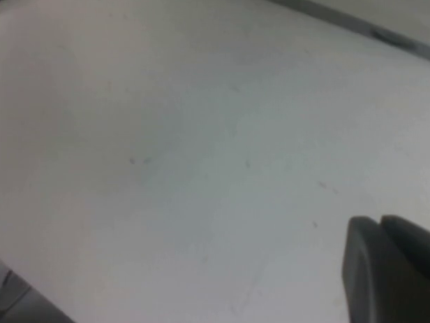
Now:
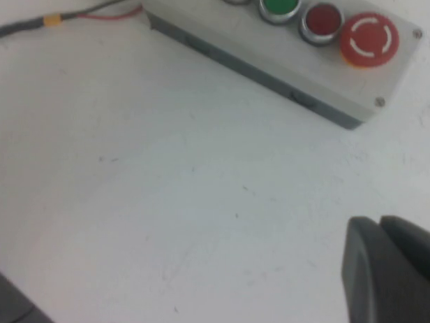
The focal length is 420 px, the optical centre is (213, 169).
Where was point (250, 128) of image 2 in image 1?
[314, 94]
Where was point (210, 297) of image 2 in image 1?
[284, 318]
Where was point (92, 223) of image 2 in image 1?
[132, 237]
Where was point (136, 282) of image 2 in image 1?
[193, 302]
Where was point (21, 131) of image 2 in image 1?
[34, 136]
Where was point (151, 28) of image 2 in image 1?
out of view
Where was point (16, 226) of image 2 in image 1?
[52, 246]
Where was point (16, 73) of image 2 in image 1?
[13, 65]
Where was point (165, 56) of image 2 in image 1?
[185, 7]
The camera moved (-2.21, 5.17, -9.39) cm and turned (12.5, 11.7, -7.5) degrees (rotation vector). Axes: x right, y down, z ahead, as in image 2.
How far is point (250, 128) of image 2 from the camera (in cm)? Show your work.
Match in image 1: (314, 94)
Lens distortion: small
With the camera's turn undone = (314, 94) rotated by (-12.5, -11.7, 7.5) degrees = (228, 195)
Disparity in y = 195 - 128 = 67 px
Pixels from centre = 195 - 169 = 26 px
Depth = (focal length × move down - pixels from centre × move ahead) / disparity = (420 × 5.17 - 26 × (-9.39)) / 67 = (2171.4 - (-244.14)) / 67 = 2415.54 / 67 = 36.1 cm
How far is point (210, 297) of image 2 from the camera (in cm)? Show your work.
Match in image 1: (284, 318)
Lens distortion: small
With the camera's turn undone = (284, 318) rotated by (-12.5, -11.7, 7.5) degrees = (172, 433)
Disparity in y = 433 - 297 = 136 px
Pixels from centre = 433 - 169 = 264 px
Depth = (focal length × move down - pixels from centre × move ahead) / disparity = (420 × 5.17 - 264 × (-9.39)) / 136 = (2171.4 - (-2478.96)) / 136 = 4650.36 / 136 = 34.2 cm
